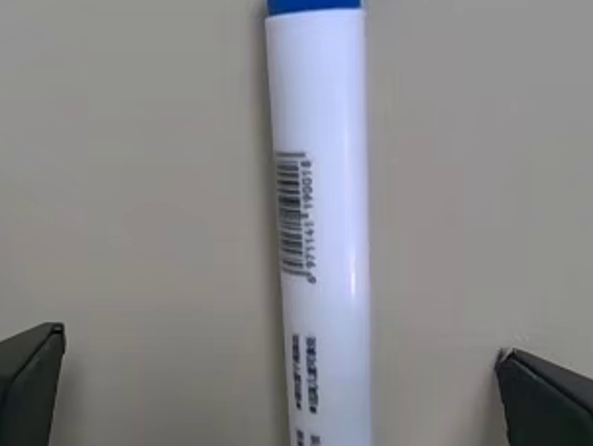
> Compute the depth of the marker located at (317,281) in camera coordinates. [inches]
5 inches
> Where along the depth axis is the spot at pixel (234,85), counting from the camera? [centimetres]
14 centimetres
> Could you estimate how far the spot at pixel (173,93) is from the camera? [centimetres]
14 centimetres
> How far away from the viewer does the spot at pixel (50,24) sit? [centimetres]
14 centimetres
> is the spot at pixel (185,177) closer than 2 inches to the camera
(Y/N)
N
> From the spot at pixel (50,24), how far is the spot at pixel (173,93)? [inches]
1 inch
